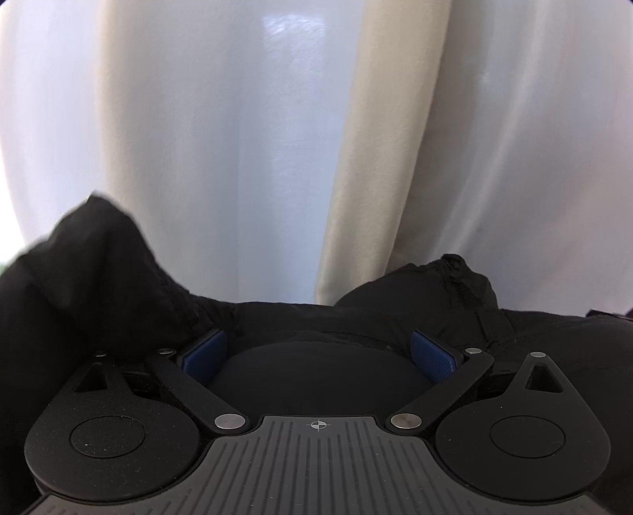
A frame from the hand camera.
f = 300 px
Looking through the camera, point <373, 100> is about 164 mm away.
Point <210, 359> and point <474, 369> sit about 98 mm from each other.
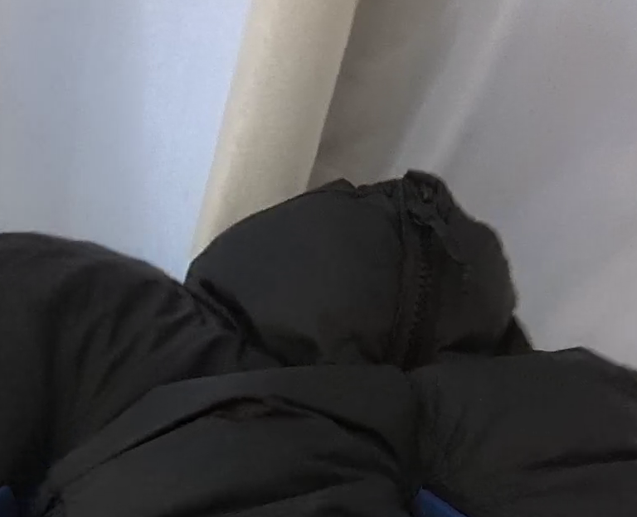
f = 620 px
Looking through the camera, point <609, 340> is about 450 mm away.
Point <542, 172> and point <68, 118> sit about 287 mm from each other.
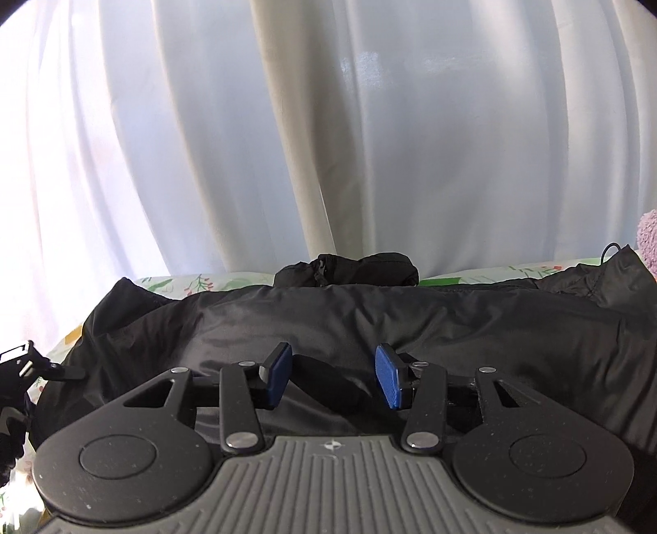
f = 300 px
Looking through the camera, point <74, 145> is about 521 mm away.
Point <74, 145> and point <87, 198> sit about 149 mm from each other.
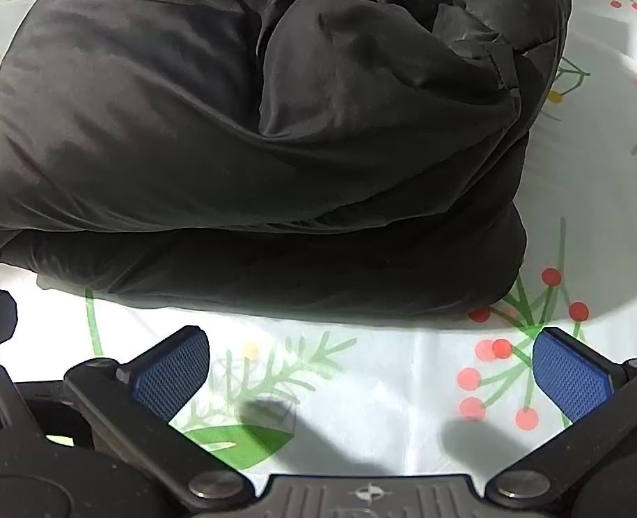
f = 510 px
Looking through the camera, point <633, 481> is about 53 mm away.
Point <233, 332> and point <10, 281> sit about 154 mm from each other.
